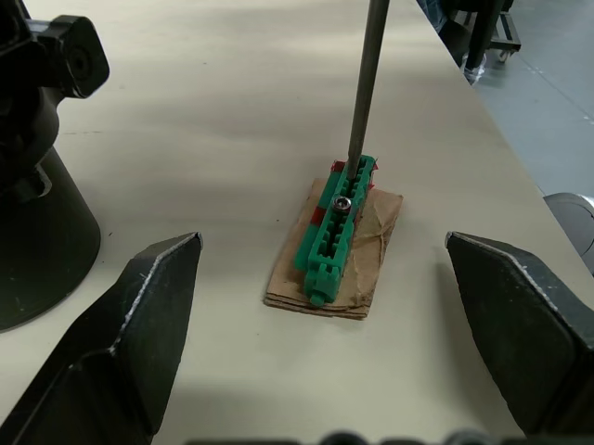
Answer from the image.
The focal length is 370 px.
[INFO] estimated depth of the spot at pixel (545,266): 7.2 cm
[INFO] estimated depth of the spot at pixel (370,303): 9.2 cm
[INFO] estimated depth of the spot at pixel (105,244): 10.8 cm
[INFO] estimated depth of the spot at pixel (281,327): 9.0 cm
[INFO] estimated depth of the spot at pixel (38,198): 8.2 cm
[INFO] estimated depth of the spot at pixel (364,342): 8.7 cm
